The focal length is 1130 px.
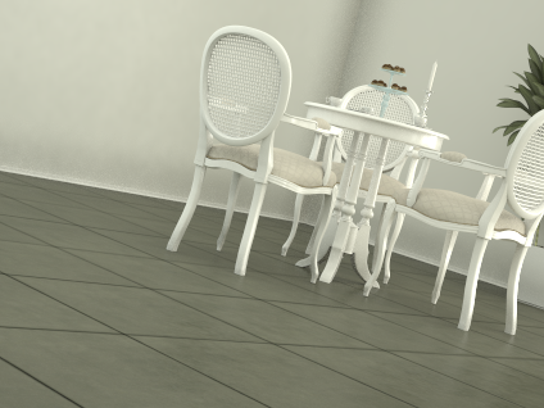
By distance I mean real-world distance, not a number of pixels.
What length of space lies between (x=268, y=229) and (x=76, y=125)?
1481 millimetres

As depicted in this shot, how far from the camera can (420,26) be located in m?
8.60

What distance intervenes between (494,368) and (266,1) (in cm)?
459

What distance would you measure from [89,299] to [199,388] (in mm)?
850

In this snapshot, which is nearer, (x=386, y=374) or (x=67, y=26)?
(x=386, y=374)

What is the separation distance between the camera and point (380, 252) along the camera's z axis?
17.6 feet

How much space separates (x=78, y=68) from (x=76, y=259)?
3.22 meters

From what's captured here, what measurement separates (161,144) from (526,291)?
8.52 feet

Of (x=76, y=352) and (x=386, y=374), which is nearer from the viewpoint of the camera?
(x=76, y=352)

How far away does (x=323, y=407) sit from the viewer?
2.90m

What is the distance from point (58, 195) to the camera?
6.32 metres

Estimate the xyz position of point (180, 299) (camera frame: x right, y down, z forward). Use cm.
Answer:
(-32, 33, 394)

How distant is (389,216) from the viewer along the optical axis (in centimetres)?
535

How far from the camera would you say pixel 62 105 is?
23.5ft

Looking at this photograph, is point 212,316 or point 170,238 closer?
point 212,316

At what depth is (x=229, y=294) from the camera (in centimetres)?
435

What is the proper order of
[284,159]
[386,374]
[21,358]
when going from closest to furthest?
[21,358]
[386,374]
[284,159]

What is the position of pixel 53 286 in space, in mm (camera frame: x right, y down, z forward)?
(-690, 262, 3541)

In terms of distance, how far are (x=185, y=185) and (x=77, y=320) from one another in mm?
4970

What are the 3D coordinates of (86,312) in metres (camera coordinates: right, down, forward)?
(-0.54, 0.32, 3.28)

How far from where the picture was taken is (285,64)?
485 cm

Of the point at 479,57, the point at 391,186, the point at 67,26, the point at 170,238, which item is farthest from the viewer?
the point at 479,57

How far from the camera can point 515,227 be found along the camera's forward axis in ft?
17.3
